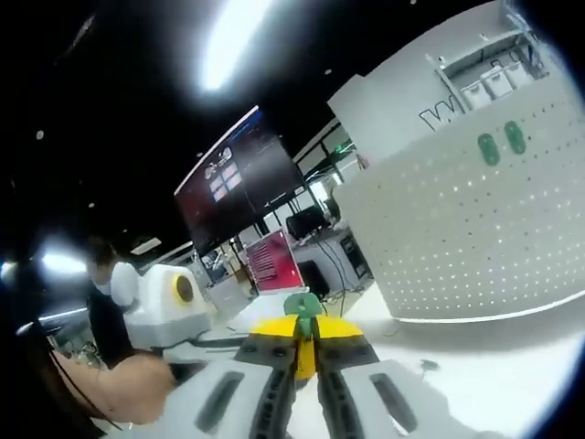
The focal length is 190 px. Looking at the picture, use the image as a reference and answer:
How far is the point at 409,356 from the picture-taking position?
285mm

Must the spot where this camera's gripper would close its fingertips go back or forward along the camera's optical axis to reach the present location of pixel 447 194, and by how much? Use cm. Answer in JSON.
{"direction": "forward", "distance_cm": 10.5}

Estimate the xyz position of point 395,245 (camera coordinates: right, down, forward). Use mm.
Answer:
(178, 41, 345)

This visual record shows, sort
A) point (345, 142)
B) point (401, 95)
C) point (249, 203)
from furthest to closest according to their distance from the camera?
point (345, 142), point (401, 95), point (249, 203)

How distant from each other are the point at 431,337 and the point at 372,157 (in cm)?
275.5

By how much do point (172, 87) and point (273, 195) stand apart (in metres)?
1.86

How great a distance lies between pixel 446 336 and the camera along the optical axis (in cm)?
26.7

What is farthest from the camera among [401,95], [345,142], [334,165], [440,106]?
[334,165]

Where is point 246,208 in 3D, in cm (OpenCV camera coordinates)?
(-20.2, -5.9, 66.3)

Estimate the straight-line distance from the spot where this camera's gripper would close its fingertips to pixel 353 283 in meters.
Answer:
2.66

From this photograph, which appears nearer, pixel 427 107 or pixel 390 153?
pixel 427 107

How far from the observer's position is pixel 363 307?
1.885 ft

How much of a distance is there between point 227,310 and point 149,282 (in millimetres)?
4541

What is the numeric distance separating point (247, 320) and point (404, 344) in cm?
58.4

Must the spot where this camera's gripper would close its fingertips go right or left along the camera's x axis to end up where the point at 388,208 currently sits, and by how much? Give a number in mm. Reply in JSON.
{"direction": "right", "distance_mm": 142}

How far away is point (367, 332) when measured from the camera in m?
0.45

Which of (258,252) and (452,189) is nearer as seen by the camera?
(452,189)

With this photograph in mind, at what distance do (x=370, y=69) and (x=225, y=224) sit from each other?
3.04 metres

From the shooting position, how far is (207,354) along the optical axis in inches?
3.93

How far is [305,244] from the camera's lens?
2840mm

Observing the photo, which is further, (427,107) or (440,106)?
(427,107)

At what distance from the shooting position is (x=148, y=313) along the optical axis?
3.65 inches

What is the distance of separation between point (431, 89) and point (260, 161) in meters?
2.61

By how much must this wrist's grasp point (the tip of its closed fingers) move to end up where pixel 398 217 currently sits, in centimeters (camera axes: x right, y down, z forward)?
(15.9, -6.9, 18.9)

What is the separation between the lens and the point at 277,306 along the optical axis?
67.1 centimetres

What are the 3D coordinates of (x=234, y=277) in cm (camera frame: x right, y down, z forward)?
(-159.2, 121.8, 414.7)

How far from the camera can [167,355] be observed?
0.08 meters
